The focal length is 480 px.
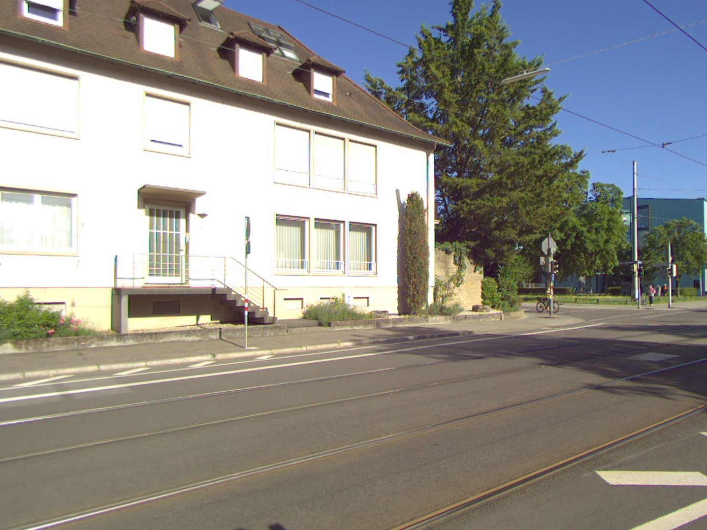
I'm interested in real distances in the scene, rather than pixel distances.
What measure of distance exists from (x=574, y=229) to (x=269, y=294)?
1288 inches

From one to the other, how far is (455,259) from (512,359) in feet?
48.7

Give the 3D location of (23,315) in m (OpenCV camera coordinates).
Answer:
(-7.49, 1.10, 11.38)

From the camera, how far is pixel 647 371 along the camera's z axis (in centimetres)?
784

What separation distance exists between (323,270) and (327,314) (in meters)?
2.41

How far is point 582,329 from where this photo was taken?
15211 mm

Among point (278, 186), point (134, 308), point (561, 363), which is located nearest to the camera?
point (561, 363)

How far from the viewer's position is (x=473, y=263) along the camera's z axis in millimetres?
24441

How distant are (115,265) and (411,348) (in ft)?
29.0

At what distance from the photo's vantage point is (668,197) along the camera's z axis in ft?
228

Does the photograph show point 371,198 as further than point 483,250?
No

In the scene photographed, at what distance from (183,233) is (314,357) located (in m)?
7.36

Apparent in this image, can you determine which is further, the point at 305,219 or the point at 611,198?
the point at 611,198

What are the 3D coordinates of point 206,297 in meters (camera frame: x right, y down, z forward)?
(-4.69, 1.00, 15.67)

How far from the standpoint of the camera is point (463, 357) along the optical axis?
30.9 ft

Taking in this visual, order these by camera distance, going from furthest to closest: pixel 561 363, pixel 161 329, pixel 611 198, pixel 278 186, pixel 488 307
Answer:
1. pixel 611 198
2. pixel 488 307
3. pixel 278 186
4. pixel 161 329
5. pixel 561 363

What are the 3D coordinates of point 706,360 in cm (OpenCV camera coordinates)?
(655, 172, 867)

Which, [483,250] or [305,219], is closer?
[305,219]

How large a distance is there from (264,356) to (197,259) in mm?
5917

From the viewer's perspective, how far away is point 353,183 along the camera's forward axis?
19277 mm

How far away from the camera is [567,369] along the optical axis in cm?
793

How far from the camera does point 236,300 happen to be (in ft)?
48.6

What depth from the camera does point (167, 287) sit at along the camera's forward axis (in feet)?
44.9
